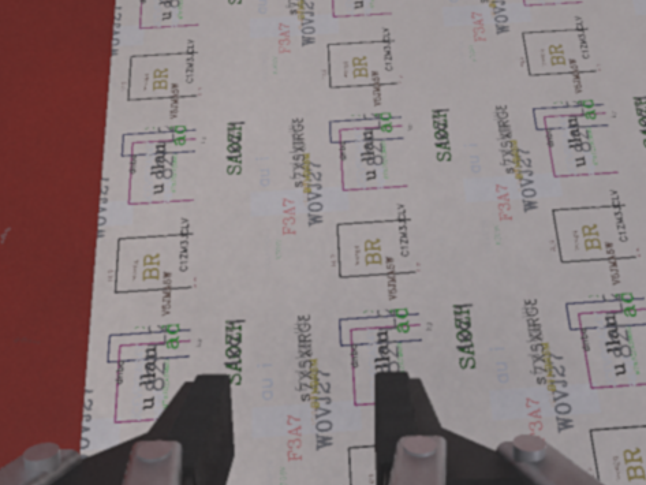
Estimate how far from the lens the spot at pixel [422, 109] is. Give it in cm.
Around 20.8 cm.

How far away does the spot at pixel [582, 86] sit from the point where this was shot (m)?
Its depth is about 0.207 m.

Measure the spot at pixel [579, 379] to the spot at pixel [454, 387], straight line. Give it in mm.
It comes to 30 mm.

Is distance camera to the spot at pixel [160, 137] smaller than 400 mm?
Yes

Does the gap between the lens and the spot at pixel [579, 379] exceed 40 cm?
No

